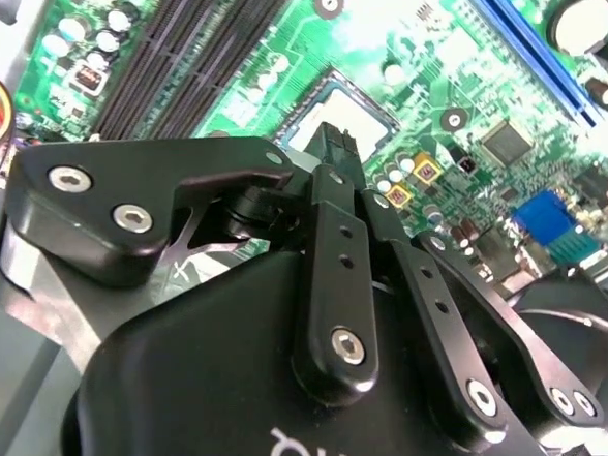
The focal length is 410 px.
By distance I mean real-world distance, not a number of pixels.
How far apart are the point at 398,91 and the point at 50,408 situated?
0.785 feet

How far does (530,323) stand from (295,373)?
149 mm

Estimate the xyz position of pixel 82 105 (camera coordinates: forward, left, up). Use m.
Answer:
(0.173, 0.095, 0.053)

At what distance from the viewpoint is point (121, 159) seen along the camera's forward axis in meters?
0.084

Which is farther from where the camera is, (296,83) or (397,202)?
(397,202)

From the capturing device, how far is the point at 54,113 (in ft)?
0.574

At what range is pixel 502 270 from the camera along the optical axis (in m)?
0.205

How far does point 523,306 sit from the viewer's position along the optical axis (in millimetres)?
181

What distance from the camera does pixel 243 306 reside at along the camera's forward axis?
0.242ft

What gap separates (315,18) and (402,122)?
0.059 metres

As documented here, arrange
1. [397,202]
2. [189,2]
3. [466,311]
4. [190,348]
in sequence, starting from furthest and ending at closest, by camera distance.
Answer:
[397,202] → [189,2] → [466,311] → [190,348]

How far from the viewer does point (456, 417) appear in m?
0.069

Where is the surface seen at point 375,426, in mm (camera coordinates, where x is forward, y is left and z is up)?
(66, -12, -32)

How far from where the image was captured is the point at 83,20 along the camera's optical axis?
0.488ft

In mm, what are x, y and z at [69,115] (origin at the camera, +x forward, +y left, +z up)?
(176, 102, 49)

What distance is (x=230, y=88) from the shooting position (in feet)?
0.561

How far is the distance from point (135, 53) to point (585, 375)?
0.692ft

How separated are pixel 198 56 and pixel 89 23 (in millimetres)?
41

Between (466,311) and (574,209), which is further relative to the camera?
(574,209)

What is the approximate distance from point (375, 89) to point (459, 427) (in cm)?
13.9

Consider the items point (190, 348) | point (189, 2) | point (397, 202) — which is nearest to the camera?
point (190, 348)

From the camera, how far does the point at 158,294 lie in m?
0.079

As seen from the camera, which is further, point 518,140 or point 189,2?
point 518,140
